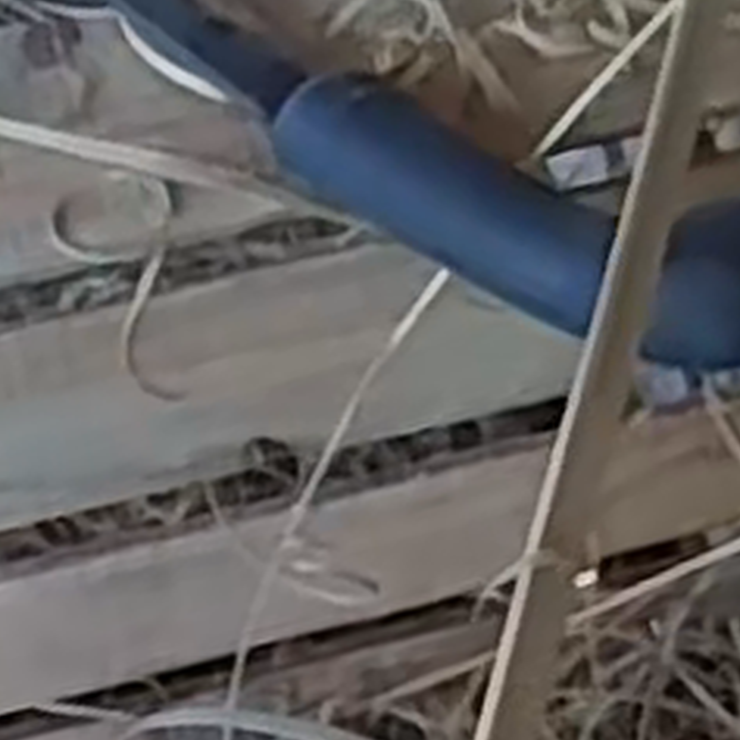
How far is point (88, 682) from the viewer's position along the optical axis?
0.653 m

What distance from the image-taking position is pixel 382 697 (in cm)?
71.5

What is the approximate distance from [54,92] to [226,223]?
70 millimetres

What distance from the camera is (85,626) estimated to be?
0.621m

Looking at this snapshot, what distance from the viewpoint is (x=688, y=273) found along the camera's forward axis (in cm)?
45.4

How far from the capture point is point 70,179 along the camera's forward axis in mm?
507

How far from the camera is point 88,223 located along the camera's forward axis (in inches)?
19.75

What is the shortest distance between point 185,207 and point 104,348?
0.147 ft

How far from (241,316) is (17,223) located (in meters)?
0.068

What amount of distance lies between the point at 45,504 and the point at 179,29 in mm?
148

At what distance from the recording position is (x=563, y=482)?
29.2cm

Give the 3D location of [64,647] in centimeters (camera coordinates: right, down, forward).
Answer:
(-10.3, 9.4, 62.6)

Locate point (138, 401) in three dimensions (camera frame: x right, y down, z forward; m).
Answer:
(-0.067, 0.009, 0.540)

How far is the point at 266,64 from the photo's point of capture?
0.516 meters

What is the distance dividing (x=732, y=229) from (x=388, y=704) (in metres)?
0.309

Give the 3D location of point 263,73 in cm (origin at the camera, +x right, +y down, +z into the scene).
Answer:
(-2.9, -8.1, 51.2)

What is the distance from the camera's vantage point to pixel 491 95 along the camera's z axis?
1.681ft
